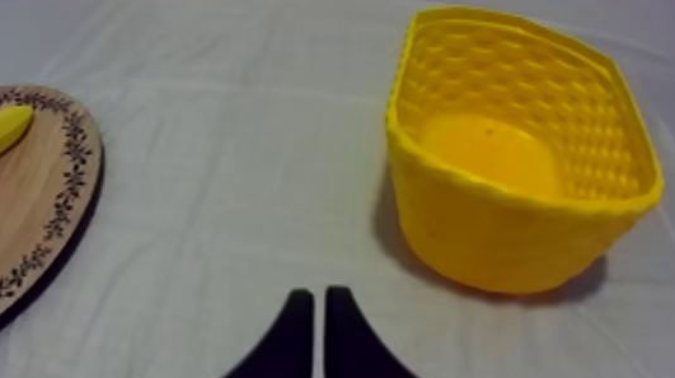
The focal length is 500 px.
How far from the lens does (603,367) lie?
10.95 inches

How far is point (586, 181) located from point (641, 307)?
10.7cm

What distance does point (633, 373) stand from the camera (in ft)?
0.90

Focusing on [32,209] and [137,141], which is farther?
[137,141]

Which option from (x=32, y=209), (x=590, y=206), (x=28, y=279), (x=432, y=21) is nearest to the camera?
(x=590, y=206)

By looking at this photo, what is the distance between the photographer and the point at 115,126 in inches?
15.36

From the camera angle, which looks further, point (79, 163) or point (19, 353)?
point (79, 163)

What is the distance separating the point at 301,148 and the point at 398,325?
0.548ft

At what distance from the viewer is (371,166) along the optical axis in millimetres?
387

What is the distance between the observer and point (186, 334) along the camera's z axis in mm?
272

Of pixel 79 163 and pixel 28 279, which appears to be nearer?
pixel 28 279

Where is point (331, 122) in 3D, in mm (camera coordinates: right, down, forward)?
(-5, -56, 419)

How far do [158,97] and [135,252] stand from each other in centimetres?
17.2

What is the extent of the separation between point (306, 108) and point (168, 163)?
0.431 feet

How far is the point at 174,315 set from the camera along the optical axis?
0.919 ft

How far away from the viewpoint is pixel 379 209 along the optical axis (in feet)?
1.17

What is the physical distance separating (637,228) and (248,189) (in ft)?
1.06

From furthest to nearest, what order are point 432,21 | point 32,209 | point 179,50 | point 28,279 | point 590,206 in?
point 179,50
point 432,21
point 32,209
point 28,279
point 590,206

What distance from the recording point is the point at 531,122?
0.41 metres

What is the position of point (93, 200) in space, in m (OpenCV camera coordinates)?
(-0.179, 0.008, 0.332)

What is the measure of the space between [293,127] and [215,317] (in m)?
0.18

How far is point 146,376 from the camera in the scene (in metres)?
0.25

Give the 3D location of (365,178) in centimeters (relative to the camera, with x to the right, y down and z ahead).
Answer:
(2.1, -0.8, 37.6)
